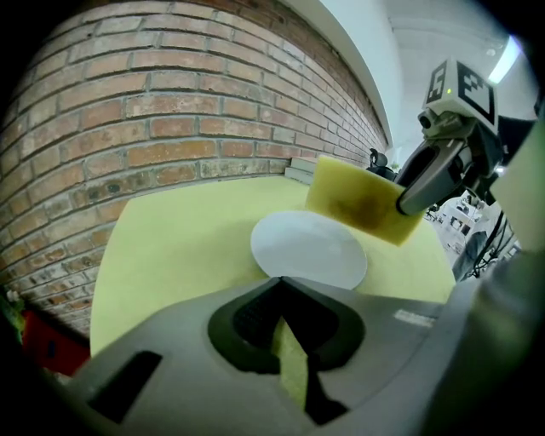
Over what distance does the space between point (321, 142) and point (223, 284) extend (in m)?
0.727

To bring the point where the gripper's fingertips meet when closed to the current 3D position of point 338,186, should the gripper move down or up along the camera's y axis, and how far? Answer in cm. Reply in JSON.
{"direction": "up", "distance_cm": 8.6}

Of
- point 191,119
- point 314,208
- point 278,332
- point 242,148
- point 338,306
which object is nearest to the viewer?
point 338,306

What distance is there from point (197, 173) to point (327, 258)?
368 mm

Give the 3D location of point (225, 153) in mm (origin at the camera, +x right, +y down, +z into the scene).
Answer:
(-149, -183, 340)

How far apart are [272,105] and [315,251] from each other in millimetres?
462

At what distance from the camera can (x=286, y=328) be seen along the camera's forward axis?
95 millimetres

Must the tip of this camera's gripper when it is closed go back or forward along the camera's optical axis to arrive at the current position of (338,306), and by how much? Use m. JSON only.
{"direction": "back", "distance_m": 0.050}

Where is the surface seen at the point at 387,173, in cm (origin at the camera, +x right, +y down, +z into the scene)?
(72.3, -27.8, 65.4)

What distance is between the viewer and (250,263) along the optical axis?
0.444 feet

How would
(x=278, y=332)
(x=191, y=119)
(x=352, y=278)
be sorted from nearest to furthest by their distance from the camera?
(x=278, y=332) → (x=352, y=278) → (x=191, y=119)

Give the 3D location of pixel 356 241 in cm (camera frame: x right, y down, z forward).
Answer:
(12.1, 3.8, 17.3)

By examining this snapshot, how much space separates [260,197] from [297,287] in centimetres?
23.2

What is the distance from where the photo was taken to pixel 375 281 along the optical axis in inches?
4.87

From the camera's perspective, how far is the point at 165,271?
0.104 meters

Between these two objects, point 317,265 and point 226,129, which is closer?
point 317,265

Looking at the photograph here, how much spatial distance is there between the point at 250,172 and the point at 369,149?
1527 millimetres

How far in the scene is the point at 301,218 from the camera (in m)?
0.215

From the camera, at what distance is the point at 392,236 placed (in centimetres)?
12.7

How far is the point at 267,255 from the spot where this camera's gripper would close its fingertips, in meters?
0.035

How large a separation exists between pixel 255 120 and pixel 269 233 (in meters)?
0.372

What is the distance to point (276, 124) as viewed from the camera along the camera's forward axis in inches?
15.67

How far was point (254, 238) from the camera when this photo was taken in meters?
0.155

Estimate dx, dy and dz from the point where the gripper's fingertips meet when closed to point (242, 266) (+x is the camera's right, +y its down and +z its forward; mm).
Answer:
(-44, 1, 20)

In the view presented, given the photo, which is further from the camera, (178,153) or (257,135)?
(257,135)

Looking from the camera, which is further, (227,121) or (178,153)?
(227,121)

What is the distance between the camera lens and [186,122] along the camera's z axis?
0.769ft
